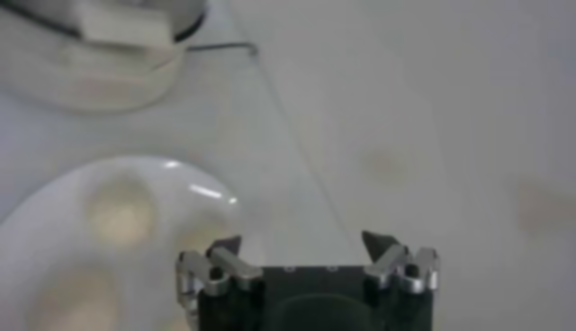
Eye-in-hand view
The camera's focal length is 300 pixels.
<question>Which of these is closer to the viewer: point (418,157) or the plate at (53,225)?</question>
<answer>The plate at (53,225)</answer>
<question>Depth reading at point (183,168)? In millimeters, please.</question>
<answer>Approximately 458 mm</answer>
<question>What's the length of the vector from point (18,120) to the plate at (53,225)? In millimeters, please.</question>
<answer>Approximately 152 mm</answer>
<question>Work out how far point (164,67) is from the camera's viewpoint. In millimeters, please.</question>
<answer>Approximately 412 mm</answer>
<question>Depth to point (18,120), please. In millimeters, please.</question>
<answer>Approximately 373 mm</answer>
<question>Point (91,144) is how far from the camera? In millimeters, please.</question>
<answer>Approximately 409 mm</answer>
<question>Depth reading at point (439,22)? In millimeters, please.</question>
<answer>Approximately 398 mm</answer>
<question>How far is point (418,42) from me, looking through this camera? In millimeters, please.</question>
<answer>Approximately 423 mm</answer>
